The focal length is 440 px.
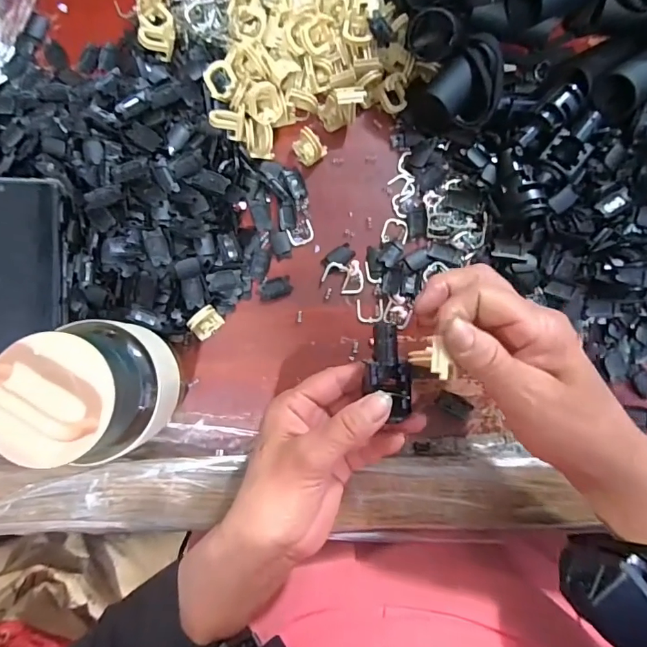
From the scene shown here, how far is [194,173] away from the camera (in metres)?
0.288

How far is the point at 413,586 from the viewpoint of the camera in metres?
0.298

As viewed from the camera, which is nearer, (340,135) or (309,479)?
(309,479)

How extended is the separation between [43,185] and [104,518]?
222 millimetres

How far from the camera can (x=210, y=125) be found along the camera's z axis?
0.292 m

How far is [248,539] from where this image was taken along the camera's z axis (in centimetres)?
23.0

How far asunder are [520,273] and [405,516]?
0.179 m

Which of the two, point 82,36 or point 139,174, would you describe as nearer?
point 139,174

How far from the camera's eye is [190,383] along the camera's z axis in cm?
30.7

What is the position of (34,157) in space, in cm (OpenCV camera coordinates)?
(-20.3, -11.7, 29.1)

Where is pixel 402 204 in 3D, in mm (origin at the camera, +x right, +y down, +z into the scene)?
(59, -89, 322)

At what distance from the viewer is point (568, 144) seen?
12.02 inches

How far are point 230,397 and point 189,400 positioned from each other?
28mm

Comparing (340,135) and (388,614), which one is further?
(340,135)

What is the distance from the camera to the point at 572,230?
11.69 inches

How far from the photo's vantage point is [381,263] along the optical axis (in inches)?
12.46

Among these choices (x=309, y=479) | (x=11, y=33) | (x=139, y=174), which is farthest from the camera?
(x=11, y=33)

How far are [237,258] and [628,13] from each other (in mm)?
311

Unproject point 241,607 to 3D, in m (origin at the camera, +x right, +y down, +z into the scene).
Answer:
(-0.043, 0.145, 0.238)

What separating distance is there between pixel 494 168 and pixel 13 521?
0.397 meters

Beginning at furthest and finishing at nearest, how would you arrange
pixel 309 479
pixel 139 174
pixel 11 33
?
pixel 11 33 → pixel 139 174 → pixel 309 479

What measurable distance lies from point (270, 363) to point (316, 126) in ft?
0.590

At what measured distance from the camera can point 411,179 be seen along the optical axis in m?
0.324
